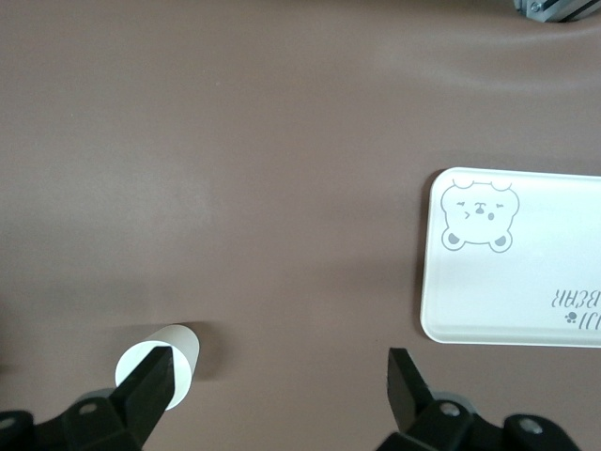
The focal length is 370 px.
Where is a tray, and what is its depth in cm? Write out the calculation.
Location: (512, 272)
Edge pixels: (510, 344), (515, 172)
Size in the image = √((515 - 510)² + (344 - 172)²) = 172 px
Physical size ≈ 22.1 cm
Distance from the camera = focal length × physical size / size in the image = 370 × 22.1 / 172 = 47.5 cm
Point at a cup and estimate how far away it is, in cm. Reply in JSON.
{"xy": [176, 335], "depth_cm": 40.7}
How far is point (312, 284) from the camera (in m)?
0.456
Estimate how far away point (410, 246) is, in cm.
45.9
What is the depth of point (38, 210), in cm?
43.2
